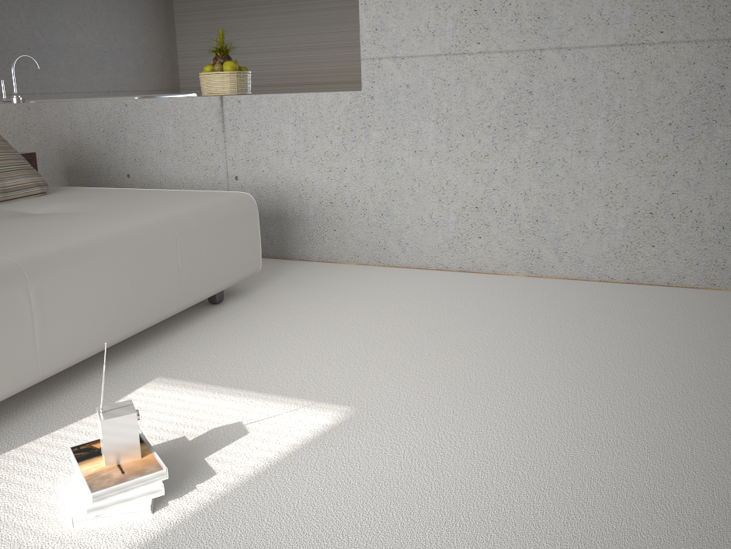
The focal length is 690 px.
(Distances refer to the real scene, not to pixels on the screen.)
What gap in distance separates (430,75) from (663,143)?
1.22 meters

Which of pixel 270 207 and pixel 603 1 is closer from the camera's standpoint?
pixel 603 1

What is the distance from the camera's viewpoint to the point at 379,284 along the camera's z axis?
3.65 meters

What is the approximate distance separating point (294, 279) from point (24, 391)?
5.24ft

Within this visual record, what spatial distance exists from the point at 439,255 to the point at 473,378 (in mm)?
1476

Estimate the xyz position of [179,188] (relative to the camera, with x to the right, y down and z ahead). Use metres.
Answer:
(-1.22, -0.56, 4.45)

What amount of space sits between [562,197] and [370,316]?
1.21 metres

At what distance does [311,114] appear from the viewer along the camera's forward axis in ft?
13.0

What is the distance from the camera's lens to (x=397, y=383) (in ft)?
8.10

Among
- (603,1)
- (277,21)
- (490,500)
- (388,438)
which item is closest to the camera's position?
(490,500)

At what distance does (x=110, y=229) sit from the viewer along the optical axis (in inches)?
106

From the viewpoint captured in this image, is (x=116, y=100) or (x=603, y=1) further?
(x=116, y=100)

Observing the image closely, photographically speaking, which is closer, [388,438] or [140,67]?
[388,438]

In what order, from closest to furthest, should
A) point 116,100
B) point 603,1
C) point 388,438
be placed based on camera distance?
point 388,438
point 603,1
point 116,100

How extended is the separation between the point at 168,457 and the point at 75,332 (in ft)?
2.29

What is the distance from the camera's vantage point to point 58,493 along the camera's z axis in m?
1.88

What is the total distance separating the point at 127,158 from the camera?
455 cm

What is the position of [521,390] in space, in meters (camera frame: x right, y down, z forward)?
(0.53, 0.39, 2.38)

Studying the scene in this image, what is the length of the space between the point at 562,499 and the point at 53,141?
4.28 meters

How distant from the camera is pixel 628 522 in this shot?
1686mm

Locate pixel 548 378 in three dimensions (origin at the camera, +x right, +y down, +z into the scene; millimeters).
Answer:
(645, 362, 2467)

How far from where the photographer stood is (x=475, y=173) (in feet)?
12.1

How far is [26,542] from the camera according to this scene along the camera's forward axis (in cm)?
169
